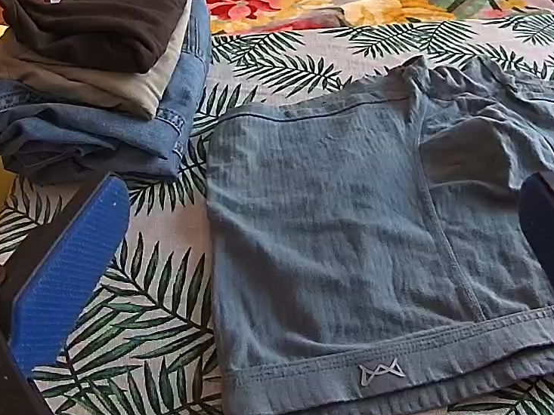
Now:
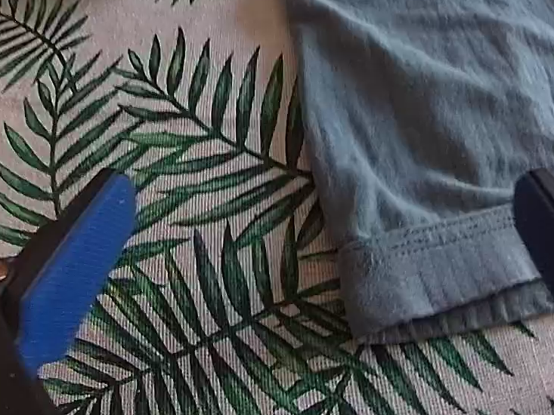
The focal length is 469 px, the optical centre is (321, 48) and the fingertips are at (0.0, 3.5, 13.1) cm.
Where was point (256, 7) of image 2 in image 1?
[190, 218]
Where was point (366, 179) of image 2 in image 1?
[242, 337]
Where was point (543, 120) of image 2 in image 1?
[377, 297]
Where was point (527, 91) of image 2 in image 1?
[368, 277]
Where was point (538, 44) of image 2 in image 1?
[388, 237]
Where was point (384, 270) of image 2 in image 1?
[243, 389]
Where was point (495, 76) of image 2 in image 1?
[345, 267]
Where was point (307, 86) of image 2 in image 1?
[215, 277]
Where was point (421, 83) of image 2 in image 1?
[288, 276]
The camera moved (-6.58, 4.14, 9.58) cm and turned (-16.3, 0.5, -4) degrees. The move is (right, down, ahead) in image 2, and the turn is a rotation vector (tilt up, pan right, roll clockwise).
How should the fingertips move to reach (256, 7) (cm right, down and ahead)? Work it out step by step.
In image 1: (190, 218)
Lens distortion: too large to triangulate
Depth ~ 21.8 cm
Right of the camera = (x - centre x) * depth / focal length = (256 - 321) * 21.8 / 469 = -3.0 cm
Down from the camera = (y - centre y) * depth / focal length = (7 - 48) * 21.8 / 469 = -1.9 cm
Offset = (right, down, depth) - fingertips = (-3.0, -1.9, 21.8) - (0.0, 3.5, 13.1) = (-3.0, -5.4, 8.7) cm
Would the fingertips close on that exact spot? no
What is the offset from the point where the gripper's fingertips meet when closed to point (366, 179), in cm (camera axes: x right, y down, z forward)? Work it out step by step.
In image 1: (242, 337)
Lens distortion: too large to triangulate
Depth ~ 14.8 cm
Right of the camera ~ 1.5 cm
Down from the camera ~ 4.3 cm
Offset = (right, down, depth) - fingertips = (1.5, 4.3, 14.8) - (0.0, 3.5, 13.1) = (1.5, 0.8, 1.7) cm
Would the fingertips close on that exact spot? maybe
